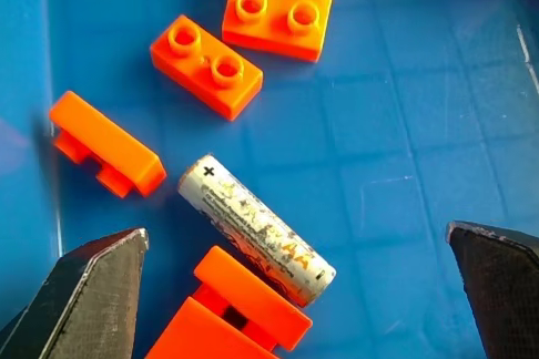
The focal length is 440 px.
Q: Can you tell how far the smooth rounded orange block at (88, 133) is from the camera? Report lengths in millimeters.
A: 113 millimeters
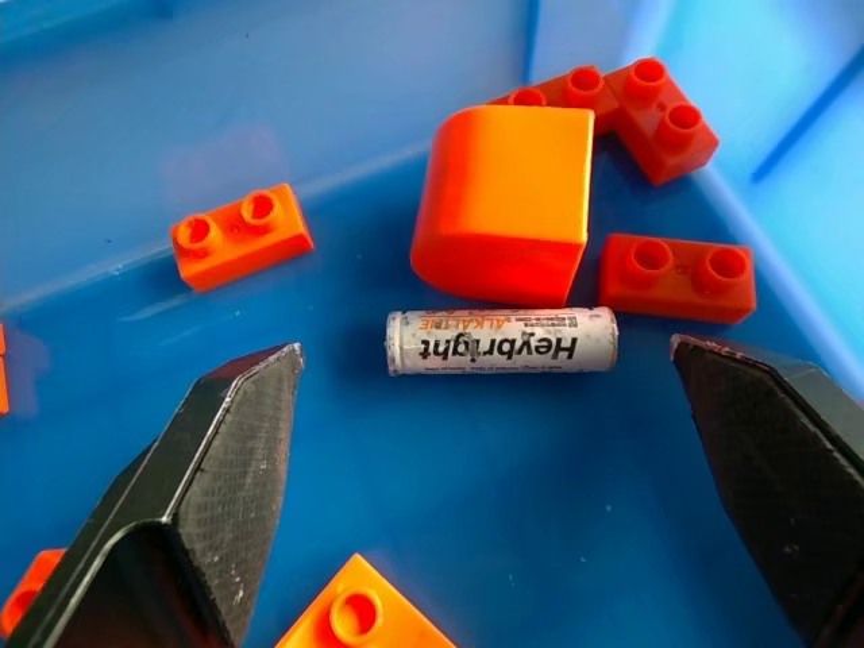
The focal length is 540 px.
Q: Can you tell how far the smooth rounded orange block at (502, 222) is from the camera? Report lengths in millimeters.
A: 97 millimeters
